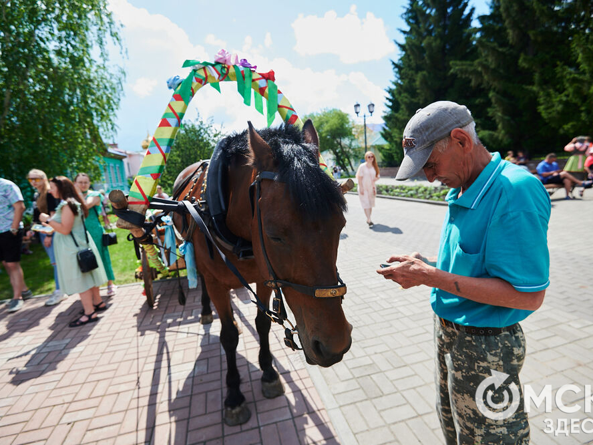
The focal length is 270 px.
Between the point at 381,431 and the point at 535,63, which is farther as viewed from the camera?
the point at 535,63

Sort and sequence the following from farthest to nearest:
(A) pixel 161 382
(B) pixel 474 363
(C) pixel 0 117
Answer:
1. (C) pixel 0 117
2. (A) pixel 161 382
3. (B) pixel 474 363

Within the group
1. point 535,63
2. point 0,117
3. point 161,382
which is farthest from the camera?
point 535,63

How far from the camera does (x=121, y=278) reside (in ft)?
21.6

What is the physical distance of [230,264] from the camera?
2.21m

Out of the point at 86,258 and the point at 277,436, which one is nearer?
the point at 277,436

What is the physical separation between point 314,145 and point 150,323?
13.4 feet

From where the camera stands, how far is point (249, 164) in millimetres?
1842

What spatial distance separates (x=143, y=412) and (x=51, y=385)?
1422 mm

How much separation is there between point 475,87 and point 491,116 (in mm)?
3176

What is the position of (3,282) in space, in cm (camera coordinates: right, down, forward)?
(-734, 151, 659)

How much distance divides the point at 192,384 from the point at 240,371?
540 mm

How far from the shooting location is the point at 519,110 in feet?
67.6

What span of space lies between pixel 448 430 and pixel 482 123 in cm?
2718

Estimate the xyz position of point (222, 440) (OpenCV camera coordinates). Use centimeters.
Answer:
(-65, 190, 237)

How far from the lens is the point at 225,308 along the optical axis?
2.83 m

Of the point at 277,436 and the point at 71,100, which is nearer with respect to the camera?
the point at 277,436

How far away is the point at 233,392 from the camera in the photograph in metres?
2.64

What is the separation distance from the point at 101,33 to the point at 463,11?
29393 millimetres

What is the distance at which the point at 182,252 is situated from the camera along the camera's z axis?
9.46ft

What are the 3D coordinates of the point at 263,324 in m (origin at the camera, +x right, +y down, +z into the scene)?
(-0.37, 1.12, 3.00)

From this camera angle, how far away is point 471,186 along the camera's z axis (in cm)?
144

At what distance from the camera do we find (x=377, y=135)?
61514mm
